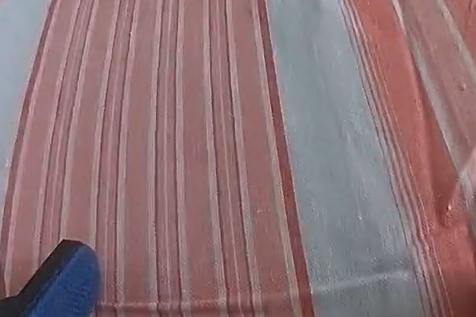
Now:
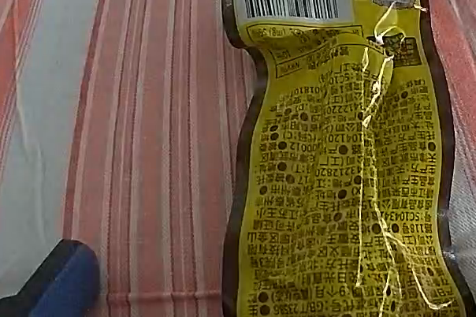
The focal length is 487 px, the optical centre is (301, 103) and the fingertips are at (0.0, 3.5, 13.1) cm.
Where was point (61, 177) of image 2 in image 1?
[1, 187]
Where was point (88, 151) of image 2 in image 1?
[26, 160]
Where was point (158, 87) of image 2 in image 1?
[94, 98]
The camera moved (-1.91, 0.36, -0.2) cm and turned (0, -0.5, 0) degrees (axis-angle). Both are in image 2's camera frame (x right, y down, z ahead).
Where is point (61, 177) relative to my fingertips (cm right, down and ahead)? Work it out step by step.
Match in image 1: (1, 187)
Lens distortion: too large to triangulate
Depth ~ 12.5 cm
Right of the camera ~ -6.8 cm
Down from the camera ~ 2.1 cm
Offset = (right, down, depth) - fingertips = (-6.8, 2.1, 12.5) - (0.0, 3.5, 13.1) = (-6.8, -1.4, -0.6) cm
Is that point where the fingertips would close? no
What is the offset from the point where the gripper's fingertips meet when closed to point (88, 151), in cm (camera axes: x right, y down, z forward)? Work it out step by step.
Match in image 1: (26, 160)
Lens distortion: too large to triangulate
Depth ~ 13.0 cm
Right of the camera ~ -6.1 cm
Down from the camera ~ 1.4 cm
Offset = (right, down, depth) - fingertips = (-6.1, 1.4, 13.0) - (0.0, 3.5, 13.1) = (-6.1, -2.1, -0.1) cm
Is that point where the fingertips would close? no
